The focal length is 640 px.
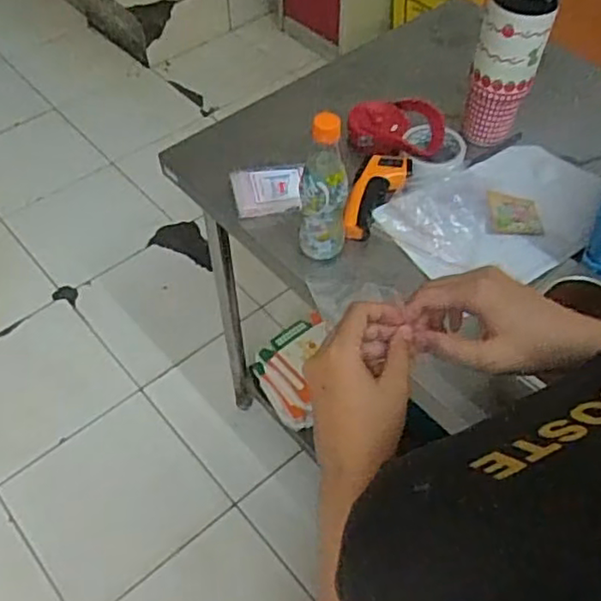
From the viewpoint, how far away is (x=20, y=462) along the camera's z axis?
5.428 ft

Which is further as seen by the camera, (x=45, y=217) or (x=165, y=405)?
(x=45, y=217)

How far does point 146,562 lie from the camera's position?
1.478m

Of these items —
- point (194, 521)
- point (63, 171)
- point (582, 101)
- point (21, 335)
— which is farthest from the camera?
point (63, 171)

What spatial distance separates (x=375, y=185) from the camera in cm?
91.4

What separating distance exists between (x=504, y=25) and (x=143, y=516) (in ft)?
4.288

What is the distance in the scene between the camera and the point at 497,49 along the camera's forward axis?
869 mm

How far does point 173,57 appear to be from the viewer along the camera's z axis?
2.631 metres

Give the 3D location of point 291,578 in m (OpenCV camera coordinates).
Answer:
(-0.019, 0.613, 1.408)

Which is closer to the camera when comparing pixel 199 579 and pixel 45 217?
pixel 199 579

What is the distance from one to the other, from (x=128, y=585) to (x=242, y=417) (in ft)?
1.601

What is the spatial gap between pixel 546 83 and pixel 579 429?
3.230 ft

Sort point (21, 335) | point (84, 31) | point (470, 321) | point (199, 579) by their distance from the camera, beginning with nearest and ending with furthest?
point (470, 321), point (199, 579), point (21, 335), point (84, 31)

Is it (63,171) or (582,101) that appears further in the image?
(63,171)

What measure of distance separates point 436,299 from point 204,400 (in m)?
1.340

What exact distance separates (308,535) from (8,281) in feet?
4.021

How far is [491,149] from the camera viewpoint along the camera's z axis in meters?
1.014

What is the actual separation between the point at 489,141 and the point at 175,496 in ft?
3.670

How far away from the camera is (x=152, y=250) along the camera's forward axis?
198.0 centimetres

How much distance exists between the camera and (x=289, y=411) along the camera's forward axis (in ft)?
4.703

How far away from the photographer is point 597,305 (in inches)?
28.40

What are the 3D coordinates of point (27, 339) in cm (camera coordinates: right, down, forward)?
(-77.7, 11.3, 184.0)

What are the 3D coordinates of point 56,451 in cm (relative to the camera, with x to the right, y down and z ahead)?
(-61.0, 37.8, 161.2)
